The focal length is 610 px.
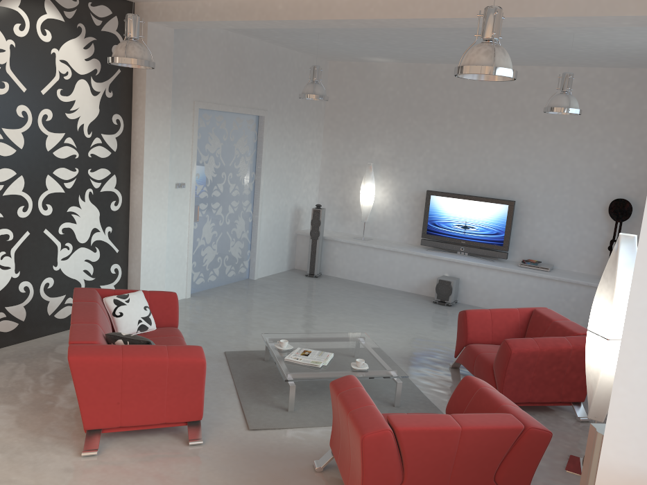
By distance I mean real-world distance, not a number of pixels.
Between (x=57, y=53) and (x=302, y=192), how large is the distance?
16.2 ft

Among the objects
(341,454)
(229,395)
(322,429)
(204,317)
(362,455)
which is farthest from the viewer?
(204,317)

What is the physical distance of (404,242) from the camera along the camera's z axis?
397 inches

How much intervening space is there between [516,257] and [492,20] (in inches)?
238

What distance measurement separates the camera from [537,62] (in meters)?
8.38

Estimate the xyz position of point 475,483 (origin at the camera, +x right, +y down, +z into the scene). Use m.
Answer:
(0.89, 1.42, 3.59)

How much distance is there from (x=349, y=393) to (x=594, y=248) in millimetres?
6086

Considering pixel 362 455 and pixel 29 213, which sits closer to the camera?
pixel 362 455

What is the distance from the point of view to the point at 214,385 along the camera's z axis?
5.49 meters

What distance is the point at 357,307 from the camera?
8409mm

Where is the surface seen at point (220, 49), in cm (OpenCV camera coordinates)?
(-133, -249, 800)

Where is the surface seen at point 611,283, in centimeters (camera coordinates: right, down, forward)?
(200, 29, 423)

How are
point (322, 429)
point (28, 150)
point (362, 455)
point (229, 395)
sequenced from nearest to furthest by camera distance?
1. point (362, 455)
2. point (322, 429)
3. point (229, 395)
4. point (28, 150)

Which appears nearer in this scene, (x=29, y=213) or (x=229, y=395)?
(x=229, y=395)

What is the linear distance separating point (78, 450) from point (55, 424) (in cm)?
45

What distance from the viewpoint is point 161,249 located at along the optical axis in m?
7.36

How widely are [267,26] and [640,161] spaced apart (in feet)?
17.6

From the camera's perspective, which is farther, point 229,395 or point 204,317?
point 204,317

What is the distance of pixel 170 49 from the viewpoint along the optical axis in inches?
275

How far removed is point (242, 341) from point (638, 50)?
215 inches

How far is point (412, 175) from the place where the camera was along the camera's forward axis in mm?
9885

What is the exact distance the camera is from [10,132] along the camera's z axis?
225 inches

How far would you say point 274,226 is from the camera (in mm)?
9739
